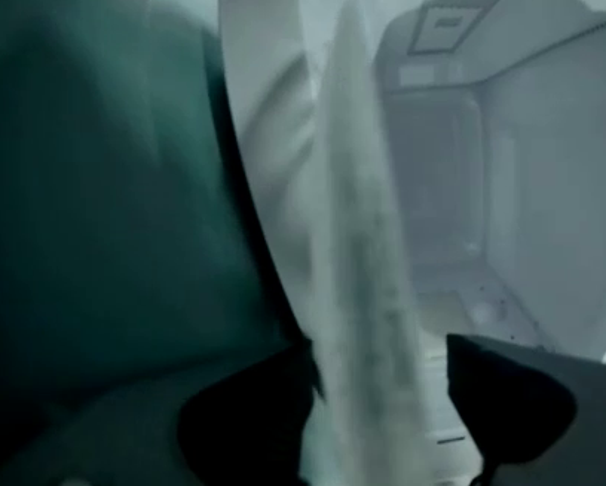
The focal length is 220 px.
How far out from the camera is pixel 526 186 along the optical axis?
160 millimetres

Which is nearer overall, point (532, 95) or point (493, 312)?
point (532, 95)

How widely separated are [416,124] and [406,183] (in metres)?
0.092

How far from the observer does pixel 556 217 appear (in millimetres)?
119

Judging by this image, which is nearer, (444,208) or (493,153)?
(493,153)

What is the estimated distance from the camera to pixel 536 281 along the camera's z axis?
0.511ft

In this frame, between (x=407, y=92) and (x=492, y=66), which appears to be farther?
(x=407, y=92)

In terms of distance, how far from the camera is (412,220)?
0.328m

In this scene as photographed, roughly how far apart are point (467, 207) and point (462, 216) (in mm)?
16

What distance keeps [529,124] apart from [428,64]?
0.135 m

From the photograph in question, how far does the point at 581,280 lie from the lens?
0.091 m

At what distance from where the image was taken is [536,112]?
115 mm

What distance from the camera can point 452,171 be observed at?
0.271 meters

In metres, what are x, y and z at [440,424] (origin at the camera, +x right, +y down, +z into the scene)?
(0.108, 0.167, 0.144)

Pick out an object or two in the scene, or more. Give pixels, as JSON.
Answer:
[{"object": "turntable plate", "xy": [358, 226]}]

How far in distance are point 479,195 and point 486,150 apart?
0.228 ft

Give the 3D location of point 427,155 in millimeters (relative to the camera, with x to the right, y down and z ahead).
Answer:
(176, -131, 280)

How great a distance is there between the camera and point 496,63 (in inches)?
5.14
